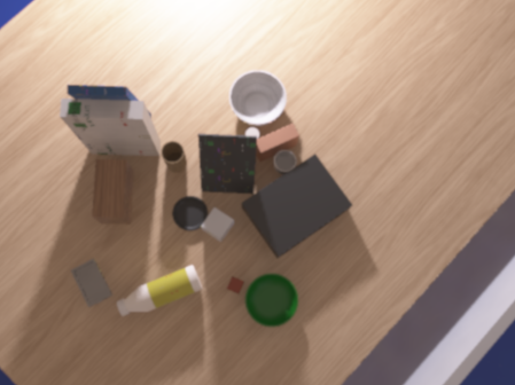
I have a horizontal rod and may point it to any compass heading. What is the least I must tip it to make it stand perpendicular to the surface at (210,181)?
~26°
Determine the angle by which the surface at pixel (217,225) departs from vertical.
~90°
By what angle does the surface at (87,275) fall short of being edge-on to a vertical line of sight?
~90°
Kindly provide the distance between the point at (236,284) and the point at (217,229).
~0.112 meters
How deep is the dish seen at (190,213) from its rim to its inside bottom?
~0.008 meters
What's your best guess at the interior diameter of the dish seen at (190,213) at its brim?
~0.065 meters
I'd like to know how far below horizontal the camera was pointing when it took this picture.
~77°
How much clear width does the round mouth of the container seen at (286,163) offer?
~0.040 meters
